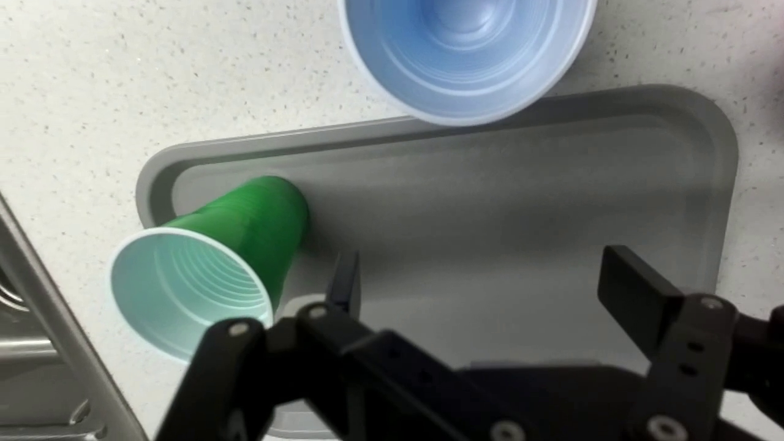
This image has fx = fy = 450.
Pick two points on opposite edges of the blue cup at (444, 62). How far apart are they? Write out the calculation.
Real size ≈ 8.1 cm
Endpoints: (356, 62), (571, 62)
Size in the image = 571 - 356 = 215 px
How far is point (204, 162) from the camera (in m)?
0.329
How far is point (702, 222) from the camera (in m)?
0.299
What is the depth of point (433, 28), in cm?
27.3
